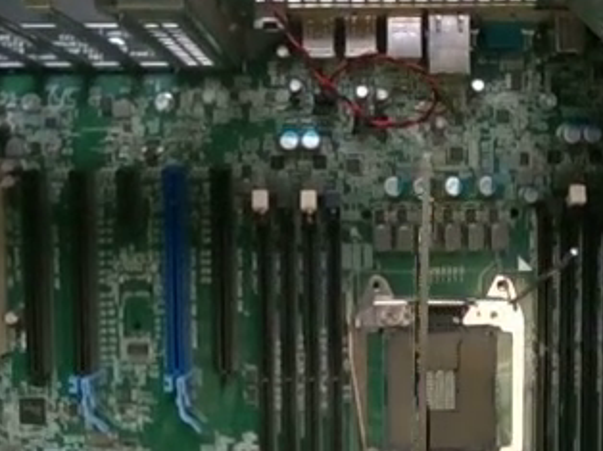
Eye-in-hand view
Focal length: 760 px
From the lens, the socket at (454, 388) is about 341 millimeters away.
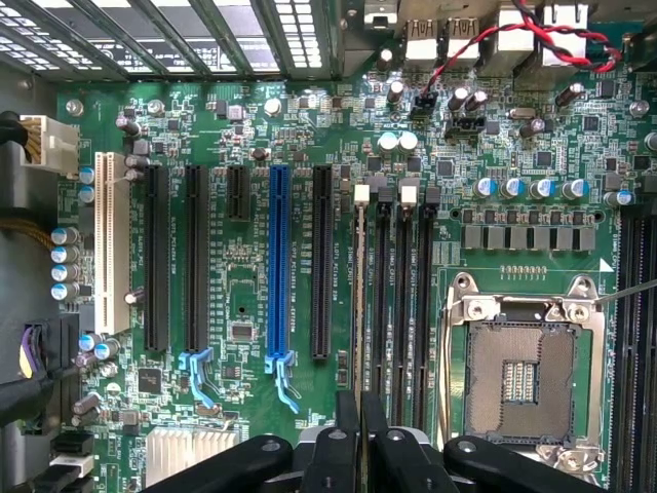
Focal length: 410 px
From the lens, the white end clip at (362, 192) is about 179 millimeters away.
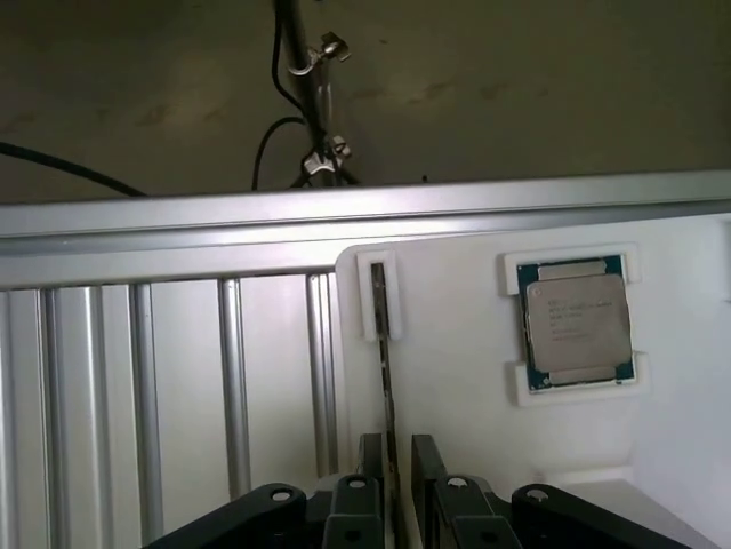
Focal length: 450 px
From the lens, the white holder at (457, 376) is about 193 millimeters away.
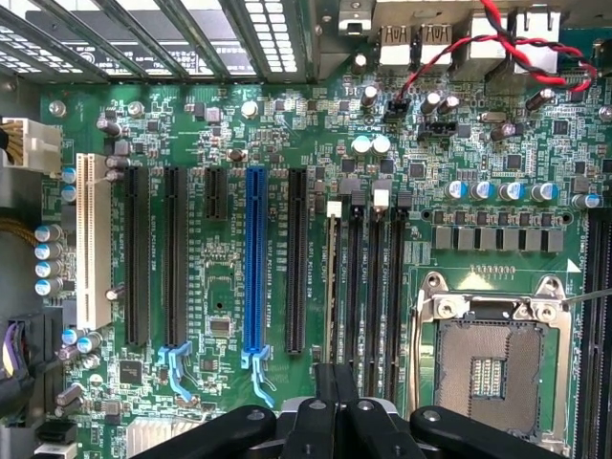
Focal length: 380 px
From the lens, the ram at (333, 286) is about 189 millimeters away.
